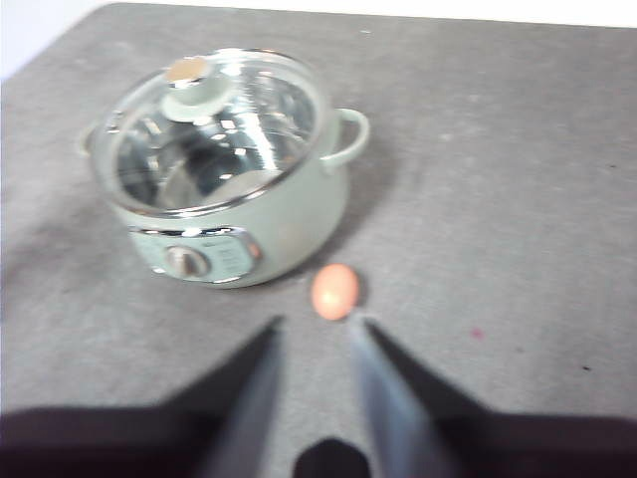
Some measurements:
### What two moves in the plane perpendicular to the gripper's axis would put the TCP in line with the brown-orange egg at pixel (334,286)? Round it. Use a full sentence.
Aligning the claw with the brown-orange egg at pixel (334,286) in the end effector's frame takes 1 centimeter right and 12 centimeters down.

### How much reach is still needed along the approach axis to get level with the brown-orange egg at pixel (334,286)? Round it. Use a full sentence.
The along-axis distance from the fingertips to the brown-orange egg at pixel (334,286) works out to 26 centimeters.

